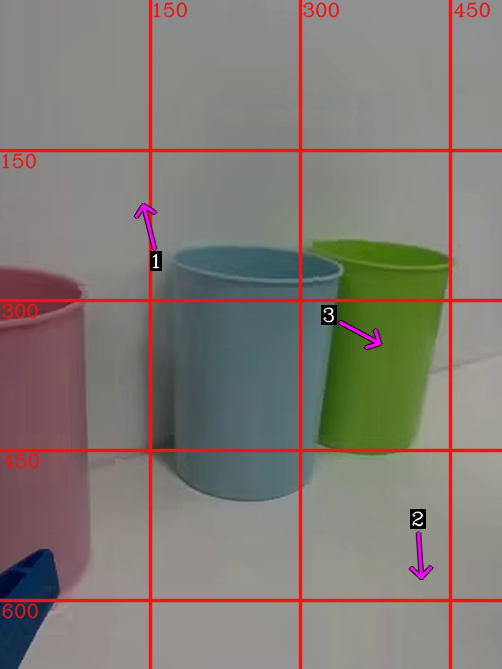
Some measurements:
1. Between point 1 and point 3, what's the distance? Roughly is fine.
About 28 cm.
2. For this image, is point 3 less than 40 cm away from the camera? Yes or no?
no
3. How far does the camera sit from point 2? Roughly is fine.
Point 2 sits about 48 cm away.
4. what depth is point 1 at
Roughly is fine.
Point 1 sits about 59 cm away.
